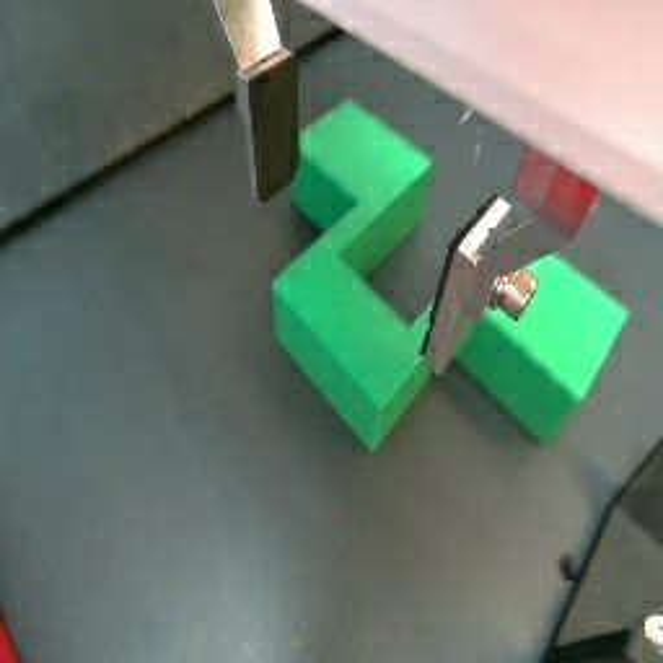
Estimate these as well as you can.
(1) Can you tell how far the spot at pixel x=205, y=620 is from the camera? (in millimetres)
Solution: The depth is 139 millimetres.
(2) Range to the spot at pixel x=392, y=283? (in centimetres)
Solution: It's about 20.9 centimetres away.
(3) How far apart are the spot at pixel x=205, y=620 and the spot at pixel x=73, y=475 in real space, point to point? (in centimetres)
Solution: Looks like 7.0 centimetres.
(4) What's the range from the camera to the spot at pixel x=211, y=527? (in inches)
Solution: Approximately 6.0 inches.
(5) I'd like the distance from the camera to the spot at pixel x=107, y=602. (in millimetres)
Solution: About 140 millimetres from the camera.
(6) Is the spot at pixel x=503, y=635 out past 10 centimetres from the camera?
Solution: Yes
